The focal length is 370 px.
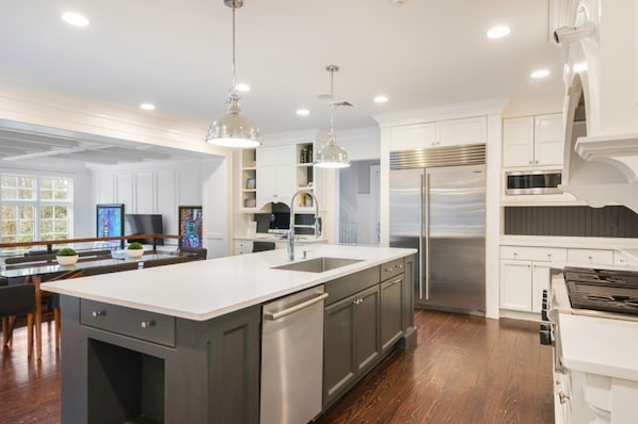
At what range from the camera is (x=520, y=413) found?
7.61 feet

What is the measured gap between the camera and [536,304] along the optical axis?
4223 mm

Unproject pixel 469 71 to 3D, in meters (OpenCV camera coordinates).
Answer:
(1.40, -1.30, 3.46)

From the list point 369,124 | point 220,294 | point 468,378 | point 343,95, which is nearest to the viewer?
point 220,294

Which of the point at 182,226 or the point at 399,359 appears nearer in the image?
the point at 399,359

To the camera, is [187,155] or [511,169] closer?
[511,169]

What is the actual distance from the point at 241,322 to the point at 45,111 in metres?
3.91

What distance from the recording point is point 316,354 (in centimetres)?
210

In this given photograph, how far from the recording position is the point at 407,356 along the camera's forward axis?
3246 millimetres

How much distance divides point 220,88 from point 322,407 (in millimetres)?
3239

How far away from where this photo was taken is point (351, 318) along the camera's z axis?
8.15 feet

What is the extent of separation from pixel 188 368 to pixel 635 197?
2164 millimetres

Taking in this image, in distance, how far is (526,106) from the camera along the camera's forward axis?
4378mm

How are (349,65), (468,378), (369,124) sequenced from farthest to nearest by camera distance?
(369,124)
(349,65)
(468,378)

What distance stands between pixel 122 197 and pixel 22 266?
5343 mm

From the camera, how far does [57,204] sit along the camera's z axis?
9.12 metres

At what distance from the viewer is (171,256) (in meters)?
4.76

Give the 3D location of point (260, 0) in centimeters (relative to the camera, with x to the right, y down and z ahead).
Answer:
(-35, -130, 232)

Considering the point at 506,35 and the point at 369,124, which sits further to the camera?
the point at 369,124

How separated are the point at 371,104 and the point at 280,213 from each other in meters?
2.73

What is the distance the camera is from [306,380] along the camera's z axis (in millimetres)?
2017

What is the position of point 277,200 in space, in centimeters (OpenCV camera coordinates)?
(-67, -18, 612)

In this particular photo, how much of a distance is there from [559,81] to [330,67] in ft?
7.54
